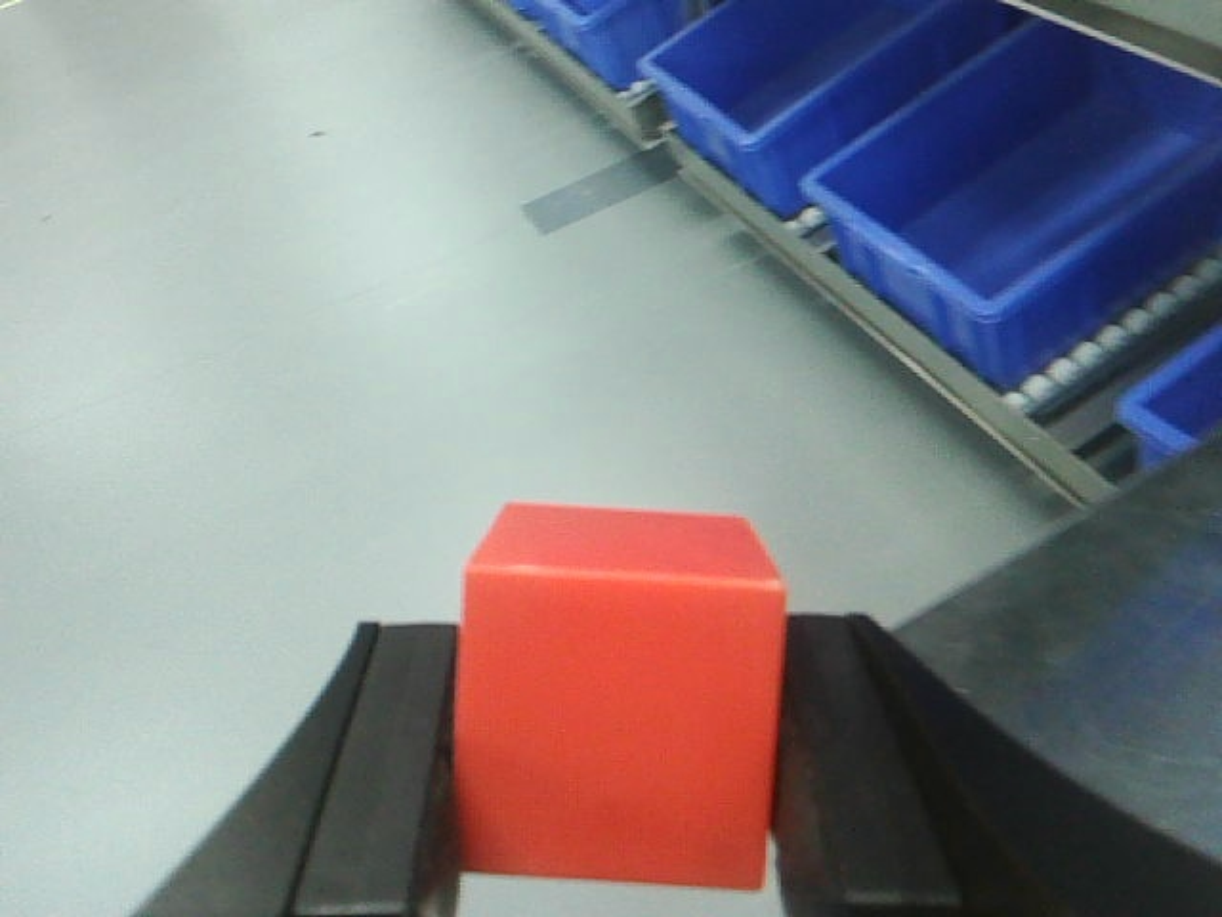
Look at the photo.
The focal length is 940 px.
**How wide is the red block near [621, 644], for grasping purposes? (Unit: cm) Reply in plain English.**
I'd say 3.5 cm.

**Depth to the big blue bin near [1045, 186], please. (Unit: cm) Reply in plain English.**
Its depth is about 172.6 cm.

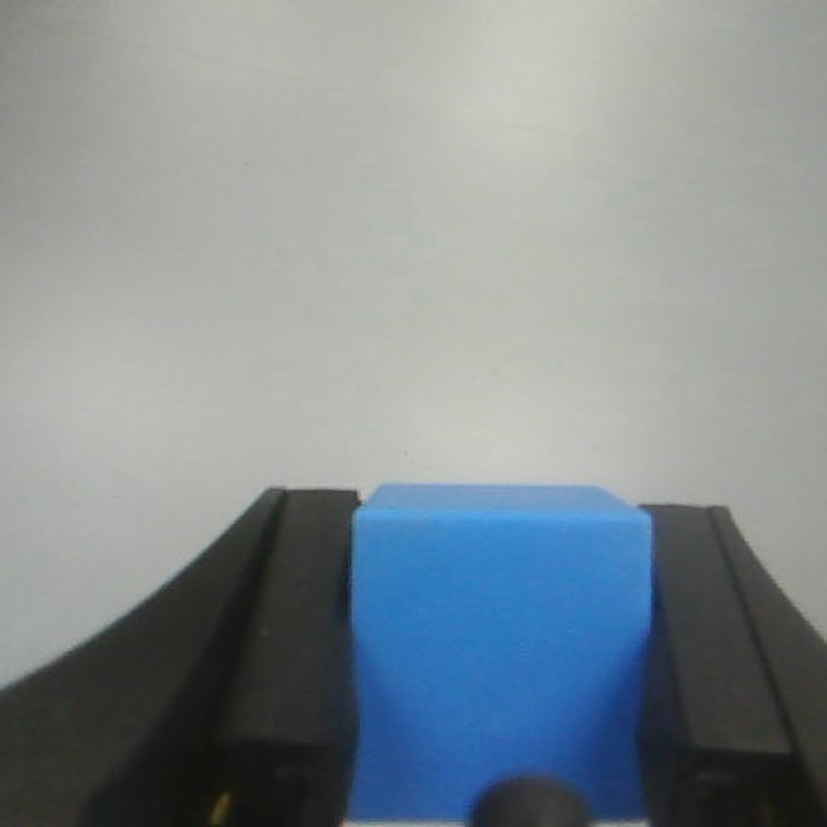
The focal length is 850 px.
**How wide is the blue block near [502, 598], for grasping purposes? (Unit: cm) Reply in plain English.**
I'd say 3.2 cm.

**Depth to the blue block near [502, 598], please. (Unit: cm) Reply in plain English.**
Its depth is about 9.4 cm.

